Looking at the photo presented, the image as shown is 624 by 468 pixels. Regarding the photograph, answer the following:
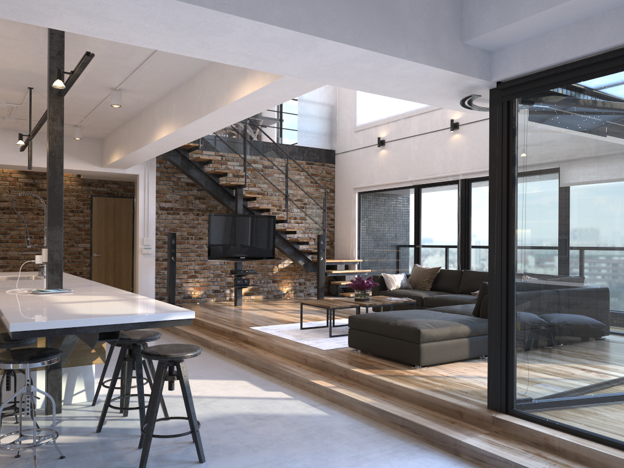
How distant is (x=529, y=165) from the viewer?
10.7ft

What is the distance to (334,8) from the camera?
2.66 metres

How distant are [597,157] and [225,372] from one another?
3.74m

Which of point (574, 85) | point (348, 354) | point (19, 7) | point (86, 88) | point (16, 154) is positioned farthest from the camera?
point (16, 154)

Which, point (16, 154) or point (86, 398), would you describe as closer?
point (86, 398)

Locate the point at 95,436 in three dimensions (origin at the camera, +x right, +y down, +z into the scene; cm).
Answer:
(-140, 125, 349)

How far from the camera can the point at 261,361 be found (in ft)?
17.3

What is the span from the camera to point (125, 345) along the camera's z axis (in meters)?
3.64

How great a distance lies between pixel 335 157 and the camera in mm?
11011

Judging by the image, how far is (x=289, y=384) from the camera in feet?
15.8

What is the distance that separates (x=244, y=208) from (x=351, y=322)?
4.62 m

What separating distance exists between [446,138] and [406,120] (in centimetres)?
104

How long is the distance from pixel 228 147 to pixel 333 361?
191 inches

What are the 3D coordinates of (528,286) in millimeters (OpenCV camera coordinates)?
(1309, 265, 3273)

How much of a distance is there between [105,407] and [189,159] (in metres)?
5.76

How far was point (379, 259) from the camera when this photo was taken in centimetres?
993

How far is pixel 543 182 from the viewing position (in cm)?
319

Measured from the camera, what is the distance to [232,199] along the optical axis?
925 cm

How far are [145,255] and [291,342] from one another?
4.17 meters

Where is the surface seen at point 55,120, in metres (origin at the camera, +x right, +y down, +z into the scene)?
(-1.86, -0.88, 3.92)

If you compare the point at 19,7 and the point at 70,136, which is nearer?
the point at 19,7

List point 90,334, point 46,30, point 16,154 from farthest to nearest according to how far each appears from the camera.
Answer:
1. point 16,154
2. point 46,30
3. point 90,334

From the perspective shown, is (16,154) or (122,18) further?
(16,154)
